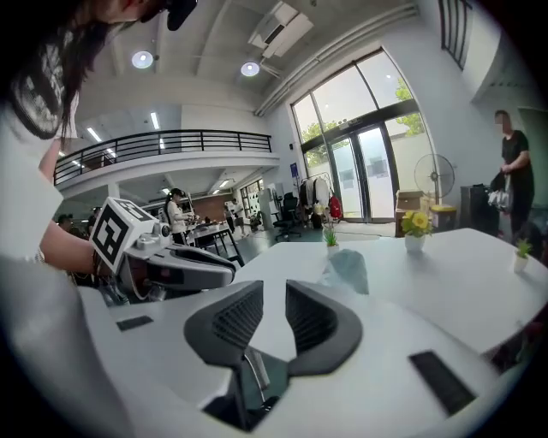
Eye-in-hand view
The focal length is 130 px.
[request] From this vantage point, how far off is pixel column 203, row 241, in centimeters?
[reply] 229.6
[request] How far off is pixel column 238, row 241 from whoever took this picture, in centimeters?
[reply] 390.7
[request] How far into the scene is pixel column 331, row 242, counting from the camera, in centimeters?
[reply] 50.7
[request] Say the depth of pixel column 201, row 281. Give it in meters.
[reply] 0.129
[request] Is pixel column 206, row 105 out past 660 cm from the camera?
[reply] No.
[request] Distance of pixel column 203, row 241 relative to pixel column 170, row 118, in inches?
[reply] 159.3
